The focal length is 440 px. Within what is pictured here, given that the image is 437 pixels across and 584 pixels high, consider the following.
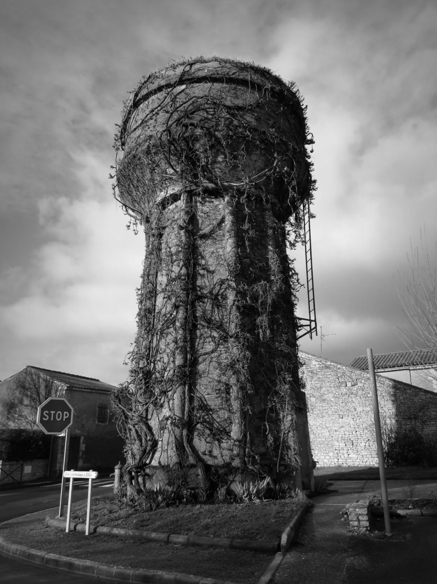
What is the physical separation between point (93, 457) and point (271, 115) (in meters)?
21.1

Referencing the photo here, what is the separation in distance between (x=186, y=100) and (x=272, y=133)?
2.40m

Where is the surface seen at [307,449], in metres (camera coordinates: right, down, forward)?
(2.12, 3.74, 10.44)

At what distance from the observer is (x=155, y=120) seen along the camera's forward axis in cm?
1165

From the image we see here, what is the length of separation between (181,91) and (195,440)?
8728mm

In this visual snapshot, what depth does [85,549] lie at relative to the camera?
21.5ft

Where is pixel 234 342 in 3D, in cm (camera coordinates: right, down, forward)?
(35, 114, 984)

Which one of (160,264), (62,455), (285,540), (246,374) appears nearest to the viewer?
(285,540)

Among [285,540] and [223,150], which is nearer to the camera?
[285,540]

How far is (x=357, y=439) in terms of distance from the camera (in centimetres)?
1961

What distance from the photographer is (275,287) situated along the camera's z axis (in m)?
10.8

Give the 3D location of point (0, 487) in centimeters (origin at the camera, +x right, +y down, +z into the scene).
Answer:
(-959, 857, 1933)

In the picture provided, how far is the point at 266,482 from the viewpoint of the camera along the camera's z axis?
8.96 m

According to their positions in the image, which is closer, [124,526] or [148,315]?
[124,526]

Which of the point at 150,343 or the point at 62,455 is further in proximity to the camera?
the point at 62,455

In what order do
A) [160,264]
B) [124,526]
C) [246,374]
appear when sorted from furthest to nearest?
[160,264]
[246,374]
[124,526]

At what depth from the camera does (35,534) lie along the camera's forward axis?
7.87 m

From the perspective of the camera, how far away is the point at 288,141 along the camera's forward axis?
11933 millimetres

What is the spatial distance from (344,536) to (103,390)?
22.2m

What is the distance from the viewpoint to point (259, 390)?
9910 mm

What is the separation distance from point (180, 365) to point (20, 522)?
4673mm

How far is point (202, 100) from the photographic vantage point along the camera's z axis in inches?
445

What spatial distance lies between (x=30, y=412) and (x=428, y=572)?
2445 centimetres
